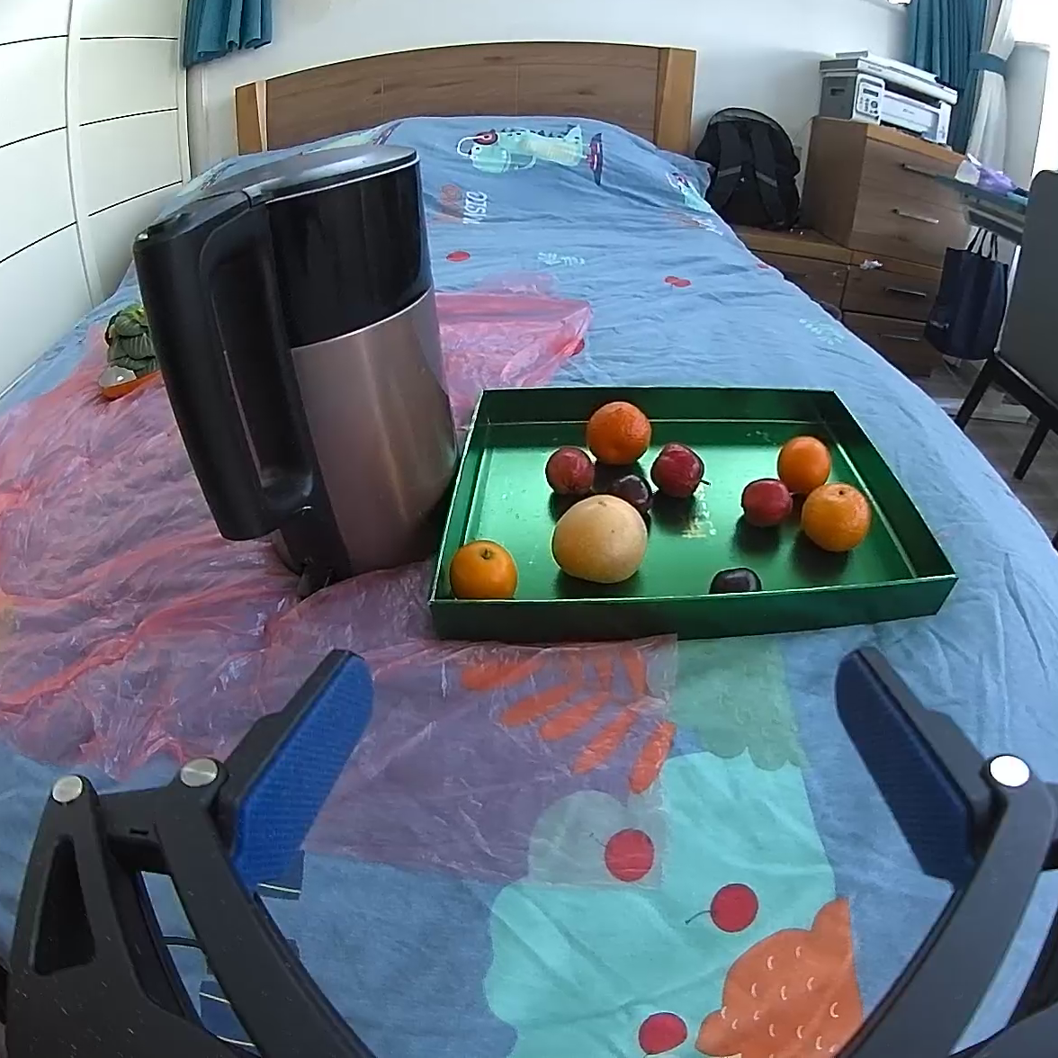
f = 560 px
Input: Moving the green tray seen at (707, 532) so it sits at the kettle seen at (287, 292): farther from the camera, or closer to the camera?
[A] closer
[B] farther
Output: A
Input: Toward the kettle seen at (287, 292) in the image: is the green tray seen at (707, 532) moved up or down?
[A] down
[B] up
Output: B
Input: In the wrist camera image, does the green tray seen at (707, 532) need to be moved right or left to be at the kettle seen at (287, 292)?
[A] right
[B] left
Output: B
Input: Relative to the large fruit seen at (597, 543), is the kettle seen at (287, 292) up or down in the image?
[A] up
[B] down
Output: A
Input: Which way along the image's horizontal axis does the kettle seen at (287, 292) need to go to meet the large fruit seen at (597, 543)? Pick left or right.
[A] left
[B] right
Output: B
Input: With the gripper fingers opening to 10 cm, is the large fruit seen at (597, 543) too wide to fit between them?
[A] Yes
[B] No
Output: B
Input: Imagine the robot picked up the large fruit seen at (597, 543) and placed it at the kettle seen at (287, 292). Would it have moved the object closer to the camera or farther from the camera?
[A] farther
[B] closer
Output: B
